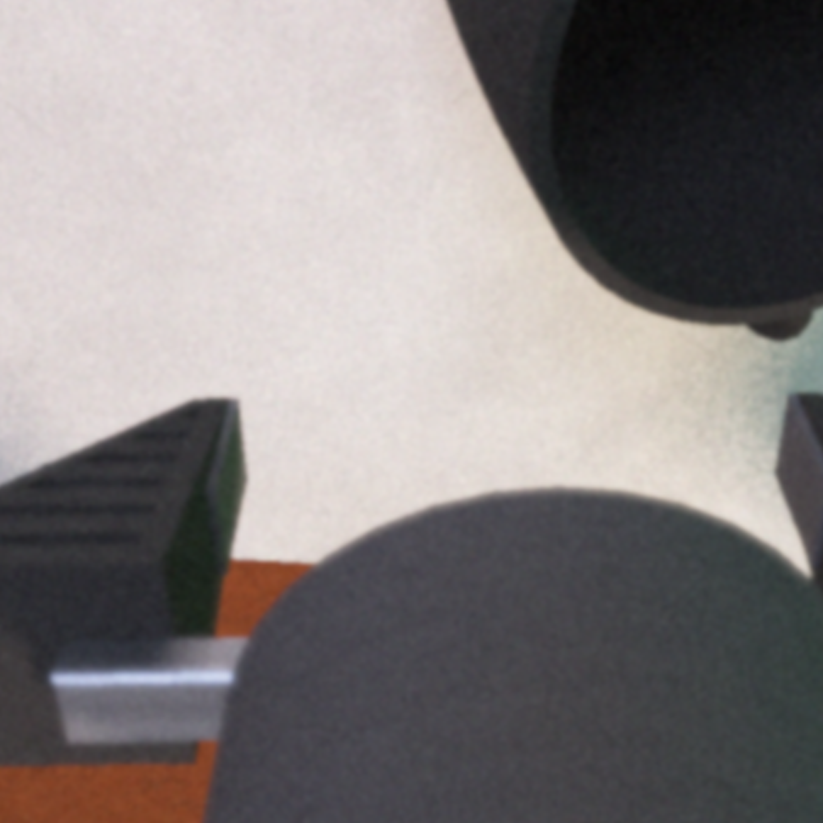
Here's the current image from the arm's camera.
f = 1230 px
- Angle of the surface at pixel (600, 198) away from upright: 2°
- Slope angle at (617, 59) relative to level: 83°
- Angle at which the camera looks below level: 48°
